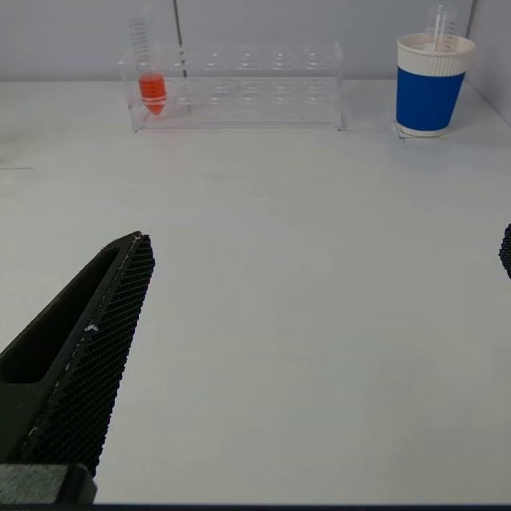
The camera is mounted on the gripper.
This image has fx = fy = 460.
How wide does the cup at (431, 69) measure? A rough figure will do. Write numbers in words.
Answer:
Six centimetres.
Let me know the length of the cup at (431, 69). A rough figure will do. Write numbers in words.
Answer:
Nine centimetres.
